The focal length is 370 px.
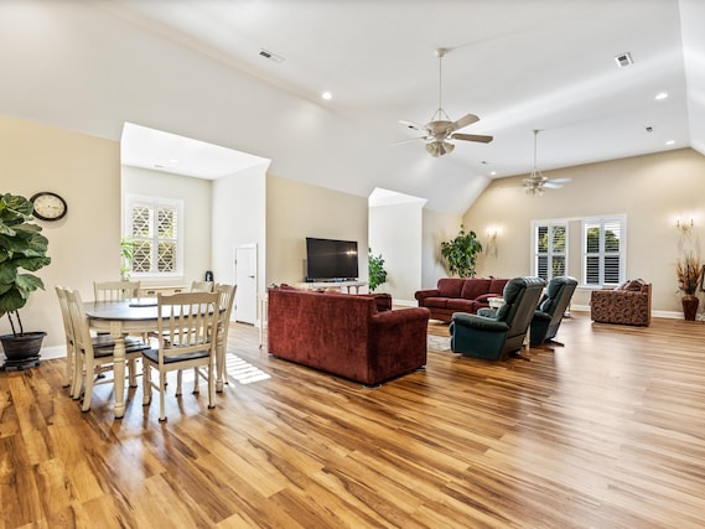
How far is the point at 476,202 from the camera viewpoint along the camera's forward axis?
11.5 m

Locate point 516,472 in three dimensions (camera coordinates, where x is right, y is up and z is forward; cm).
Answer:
(98, -124, 219)

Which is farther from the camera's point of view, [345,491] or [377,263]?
[377,263]

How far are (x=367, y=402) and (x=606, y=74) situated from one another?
5.35m

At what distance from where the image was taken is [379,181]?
8583 millimetres

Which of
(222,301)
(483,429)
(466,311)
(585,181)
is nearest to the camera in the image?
(483,429)

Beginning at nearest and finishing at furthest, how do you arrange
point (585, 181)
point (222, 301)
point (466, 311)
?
point (222, 301) → point (466, 311) → point (585, 181)

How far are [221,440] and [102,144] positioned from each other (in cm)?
448

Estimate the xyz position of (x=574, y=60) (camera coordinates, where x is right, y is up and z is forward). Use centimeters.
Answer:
(281, 258, 462)

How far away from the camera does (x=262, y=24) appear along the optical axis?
3983 mm

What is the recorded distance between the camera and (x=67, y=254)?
16.2 feet

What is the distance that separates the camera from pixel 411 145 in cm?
799

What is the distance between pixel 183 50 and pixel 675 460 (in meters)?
5.95

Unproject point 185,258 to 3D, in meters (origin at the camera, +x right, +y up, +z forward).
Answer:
(-3.62, 0.13, 8.28)

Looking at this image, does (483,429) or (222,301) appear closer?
(483,429)

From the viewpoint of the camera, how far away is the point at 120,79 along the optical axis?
14.8 ft

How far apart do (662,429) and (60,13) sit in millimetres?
6480

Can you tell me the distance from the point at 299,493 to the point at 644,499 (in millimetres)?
1829

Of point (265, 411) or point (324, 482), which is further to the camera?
point (265, 411)

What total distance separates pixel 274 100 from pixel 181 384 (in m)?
4.15

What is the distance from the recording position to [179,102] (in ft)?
16.6

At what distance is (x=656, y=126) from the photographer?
6.90m

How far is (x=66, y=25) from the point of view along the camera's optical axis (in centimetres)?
388
